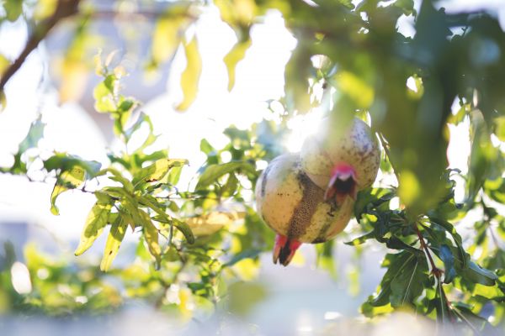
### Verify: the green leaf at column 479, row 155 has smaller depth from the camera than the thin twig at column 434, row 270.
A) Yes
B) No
A

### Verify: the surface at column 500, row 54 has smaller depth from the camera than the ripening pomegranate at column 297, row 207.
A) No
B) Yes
B

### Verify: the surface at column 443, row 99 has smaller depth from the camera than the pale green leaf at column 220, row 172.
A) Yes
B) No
A

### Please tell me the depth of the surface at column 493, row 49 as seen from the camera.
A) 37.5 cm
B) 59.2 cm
B

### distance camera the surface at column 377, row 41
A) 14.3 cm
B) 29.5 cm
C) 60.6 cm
C

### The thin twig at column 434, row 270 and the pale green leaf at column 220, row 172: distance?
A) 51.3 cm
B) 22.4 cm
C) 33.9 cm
B

